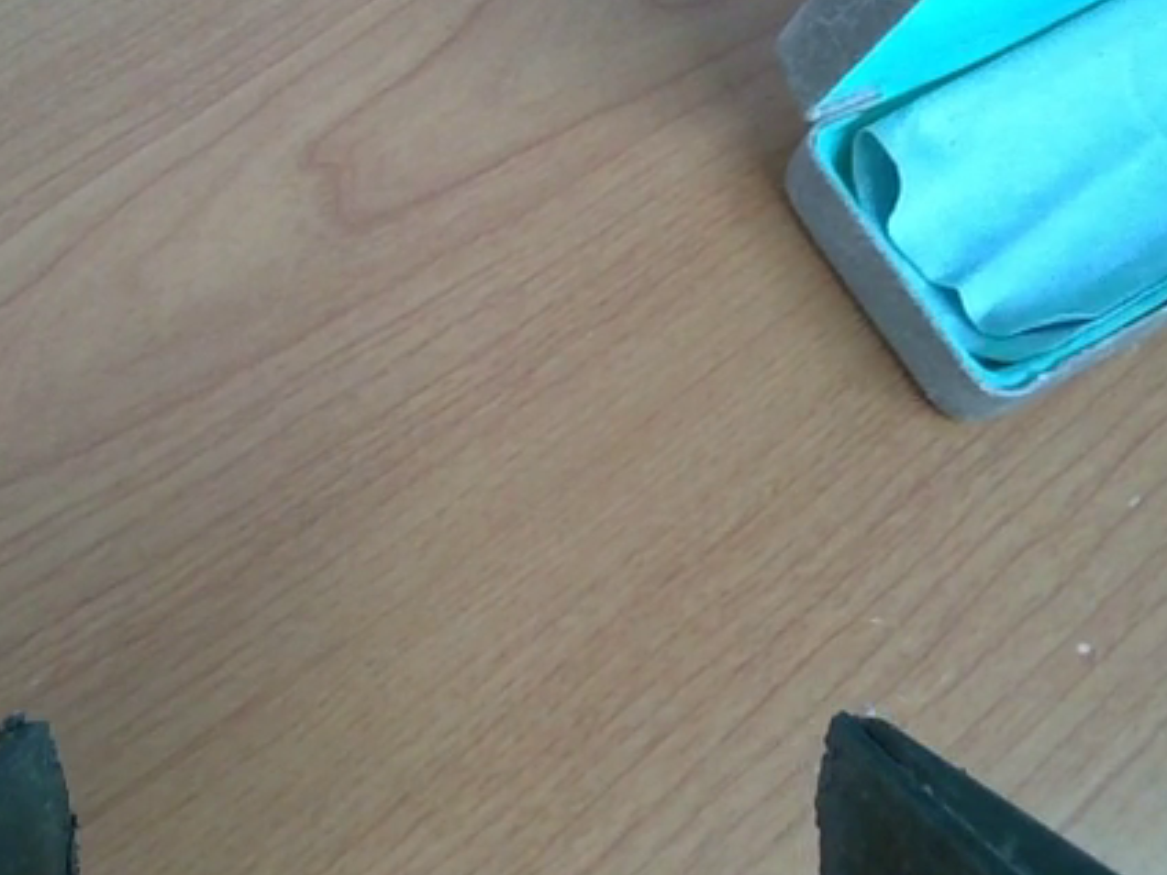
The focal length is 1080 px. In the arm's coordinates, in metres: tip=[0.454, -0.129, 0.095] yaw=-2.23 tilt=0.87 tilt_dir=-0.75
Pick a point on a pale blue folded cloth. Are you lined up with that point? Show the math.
Pale blue folded cloth: at (1096, 119)
Spot straight below the gripper: (385, 837)
Error right in the image ~ 0.150 m
Error up in the image ~ 0.143 m
Image right, in the arm's axes = (cos(yaw), sin(yaw)) = (cos(-2.23), sin(-2.23)) = (-0.612, -0.790)
Image up, in the arm's axes = (-sin(yaw), cos(yaw)) = (0.790, -0.612)
Move = error right * image right + error up * image up = 0.150 * (-0.612, -0.790) + 0.143 * (0.790, -0.612) = (0.021, -0.206) m
Target = tip + move = (0.454, -0.129) + (0.021, -0.206) = (0.475, -0.335) m
Distance to move = sqrt(0.021**2 + (-0.206)**2) = 0.207 m
Lined up (within 0.02 m)? 0.207 >= 0.02, so no
